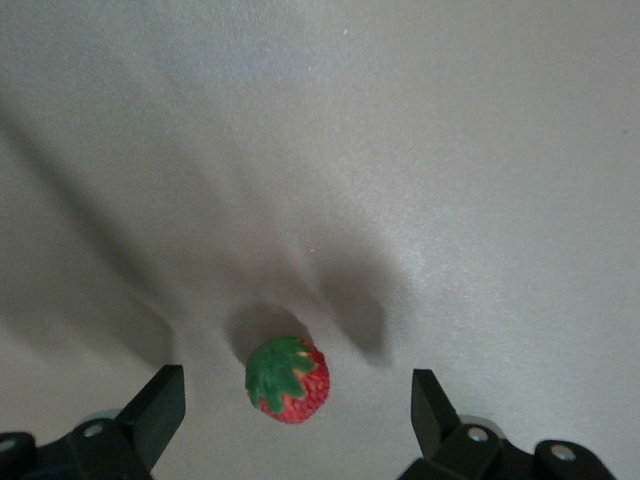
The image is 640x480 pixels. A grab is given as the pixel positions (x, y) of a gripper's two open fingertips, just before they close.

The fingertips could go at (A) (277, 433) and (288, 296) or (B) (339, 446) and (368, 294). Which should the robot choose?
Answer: A

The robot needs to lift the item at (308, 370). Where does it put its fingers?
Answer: [[212, 375], [361, 363]]

